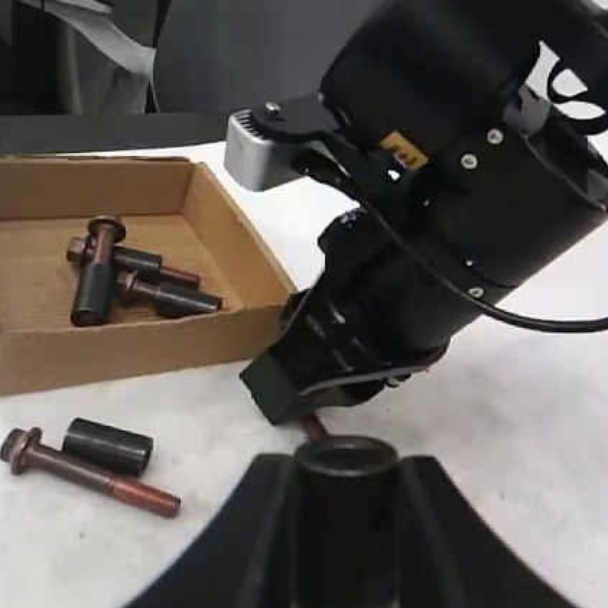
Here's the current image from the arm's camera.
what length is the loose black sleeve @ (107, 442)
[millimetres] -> It's 36 millimetres long.
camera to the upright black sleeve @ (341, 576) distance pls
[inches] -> That's 4.0 inches.
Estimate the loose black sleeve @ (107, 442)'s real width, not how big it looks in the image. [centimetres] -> Close to 1.7 centimetres.
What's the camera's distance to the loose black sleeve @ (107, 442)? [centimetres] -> I'd say 30.1 centimetres.
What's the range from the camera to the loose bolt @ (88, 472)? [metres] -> 0.292 metres, roughly.
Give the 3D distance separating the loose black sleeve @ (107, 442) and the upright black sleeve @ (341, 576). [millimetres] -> Around 222 millimetres.
